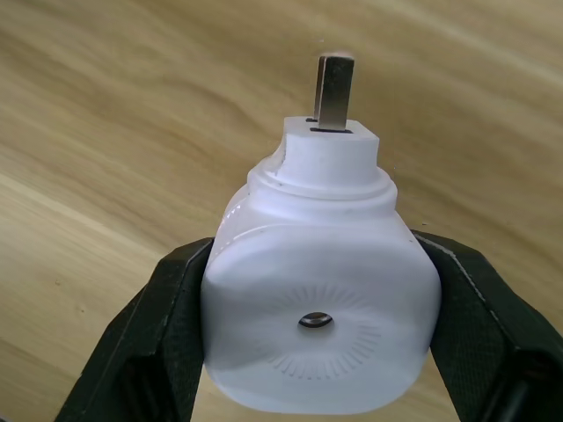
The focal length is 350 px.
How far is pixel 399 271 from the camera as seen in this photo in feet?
0.235

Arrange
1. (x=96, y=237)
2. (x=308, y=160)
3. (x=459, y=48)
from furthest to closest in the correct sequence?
(x=96, y=237), (x=459, y=48), (x=308, y=160)

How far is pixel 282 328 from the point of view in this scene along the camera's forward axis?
7.6 centimetres

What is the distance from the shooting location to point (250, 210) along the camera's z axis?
78 millimetres

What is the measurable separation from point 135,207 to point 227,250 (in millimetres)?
83

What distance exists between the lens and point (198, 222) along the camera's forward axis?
13.7cm

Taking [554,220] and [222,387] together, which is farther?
[554,220]

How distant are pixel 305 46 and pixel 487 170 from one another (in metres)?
0.081

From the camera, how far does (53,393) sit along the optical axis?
6.02 inches

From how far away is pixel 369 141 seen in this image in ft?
0.236

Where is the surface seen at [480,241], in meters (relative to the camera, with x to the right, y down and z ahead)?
(0.075, 0.012, 0.129)

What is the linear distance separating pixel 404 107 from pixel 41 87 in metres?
0.140

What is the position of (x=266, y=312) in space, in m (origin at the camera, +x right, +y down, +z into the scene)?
(-0.004, 0.022, 0.074)

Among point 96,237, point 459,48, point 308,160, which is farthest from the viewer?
point 96,237

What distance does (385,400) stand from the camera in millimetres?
84

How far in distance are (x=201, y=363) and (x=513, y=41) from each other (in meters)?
0.145

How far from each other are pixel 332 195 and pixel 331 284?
19mm

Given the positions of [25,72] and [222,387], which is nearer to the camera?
[222,387]

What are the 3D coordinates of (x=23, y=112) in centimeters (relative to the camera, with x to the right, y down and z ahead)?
(-10.5, -4.0, 13.6)

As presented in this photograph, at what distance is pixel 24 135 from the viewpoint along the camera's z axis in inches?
5.41

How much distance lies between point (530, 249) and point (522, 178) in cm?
2.7

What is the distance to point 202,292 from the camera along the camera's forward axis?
0.246 feet

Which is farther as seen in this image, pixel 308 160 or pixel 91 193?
pixel 91 193
